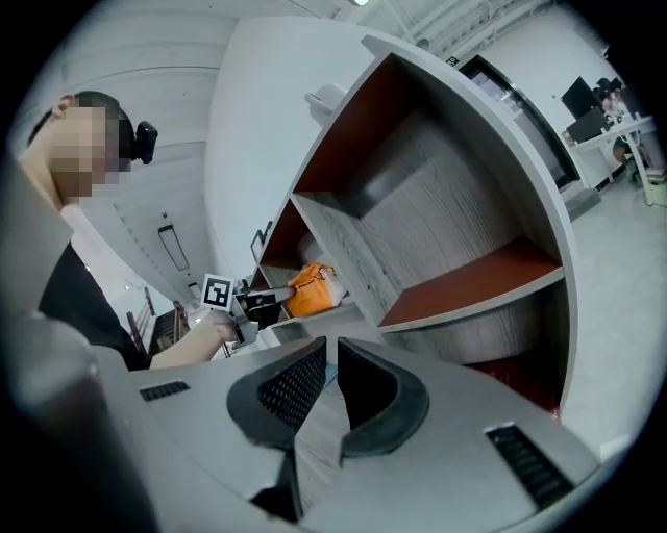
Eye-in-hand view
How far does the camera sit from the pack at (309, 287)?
32.4 cm
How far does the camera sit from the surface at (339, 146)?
20.7 cm
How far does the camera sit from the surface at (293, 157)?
40.2 cm
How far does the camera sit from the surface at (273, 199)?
54.2 cm
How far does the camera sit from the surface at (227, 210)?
100.7 cm
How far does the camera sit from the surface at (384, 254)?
32.2 cm
